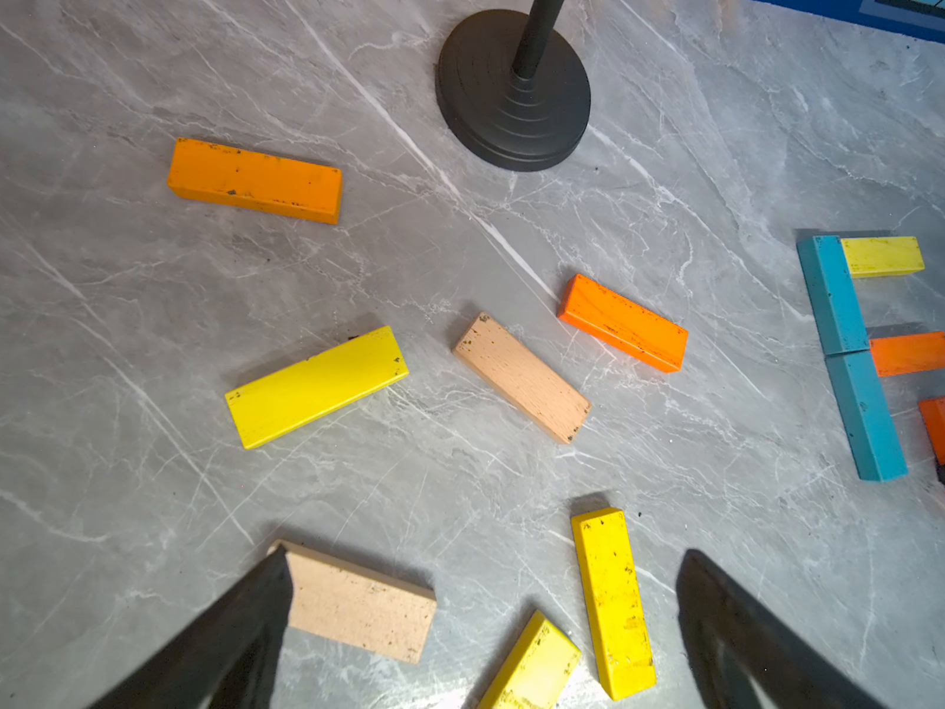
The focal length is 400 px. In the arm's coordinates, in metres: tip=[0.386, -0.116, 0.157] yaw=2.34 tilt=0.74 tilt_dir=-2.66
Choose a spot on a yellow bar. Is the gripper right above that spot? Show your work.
Yellow bar: pixel (297, 394)
Spot straight below the gripper: (428, 500)
Error right in the picture ≈ -0.072 m
Error up in the picture ≈ 0.053 m
Picture right, in the arm's axes = (cos(yaw), sin(yaw)) = (cos(2.34), sin(2.34)) = (-0.696, 0.718)
Picture up, in the arm's axes = (-sin(yaw), cos(yaw)) = (-0.718, -0.696)
Move = error right × picture right + error up × picture up = -0.072 × (-0.696, 0.718) + 0.053 × (-0.718, -0.696) = (0.012, -0.089) m
Target = tip + move = (0.386, -0.116) + (0.012, -0.089) = (0.398, -0.205) m
Distance to move = √(0.012² + (-0.089)²) = 0.090 m
Lined up (within 0.02 m)? 0.090 ≥ 0.02, so no
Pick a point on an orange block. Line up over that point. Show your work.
Orange block: pixel (612, 318)
Spot straight below the gripper: (428, 500)
Error right in the picture ≈ 0.116 m
Error up in the picture ≈ 0.105 m
Picture right, in the arm's axes = (cos(yaw), sin(yaw)) = (cos(2.34), sin(2.34)) = (-0.696, 0.718)
Picture up, in the arm's axes = (-sin(yaw), cos(yaw)) = (-0.718, -0.696)
Move = error right × picture right + error up × picture up = 0.116 × (-0.696, 0.718) + 0.105 × (-0.718, -0.696) = (-0.156, 0.010) m
Target = tip + move = (0.386, -0.116) + (-0.156, 0.010) = (0.230, -0.106) m
Distance to move = √((-0.156)² + 0.010²) = 0.156 m
Lined up already (within 0.02 m)? 0.156 ≥ 0.02, so no
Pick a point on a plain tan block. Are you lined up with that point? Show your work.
Plain tan block: pixel (356, 607)
Spot straight below the gripper: (428, 500)
Error right in the picture ≈ -0.035 m
Error up in the picture ≈ -0.045 m
Picture right, in the arm's axes = (cos(yaw), sin(yaw)) = (cos(2.34), sin(2.34)) = (-0.696, 0.718)
Picture up, in the arm's axes = (-sin(yaw), cos(yaw)) = (-0.718, -0.696)
Move = error right × picture right + error up × picture up = -0.035 × (-0.696, 0.718) + (-0.045) × (-0.718, -0.696) = (0.057, 0.006) m
Target = tip + move = (0.386, -0.116) + (0.057, 0.006) = (0.443, -0.110) m
Distance to move = √(0.057² + 0.006²) = 0.057 m
Lined up (within 0.02 m)? 0.057 ≥ 0.02, so no
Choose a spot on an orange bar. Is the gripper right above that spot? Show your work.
Orange bar: pixel (908, 353)
Spot straight below the gripper: (428, 500)
Error right in the picture ≈ 0.382 m
Error up in the picture ≈ 0.097 m
Picture right, in the arm's axes = (cos(yaw), sin(yaw)) = (cos(2.34), sin(2.34)) = (-0.696, 0.718)
Picture up, in the arm's axes = (-sin(yaw), cos(yaw)) = (-0.718, -0.696)
Move = error right × picture right + error up × picture up = 0.382 × (-0.696, 0.718) + 0.097 × (-0.718, -0.696) = (-0.336, 0.207) m
Target = tip + move = (0.386, -0.116) + (-0.336, 0.207) = (0.050, 0.091) m
Distance to move = √((-0.336)² + 0.207²) = 0.395 m
Lined up (within 0.02 m)? 0.395 ≥ 0.02, so no
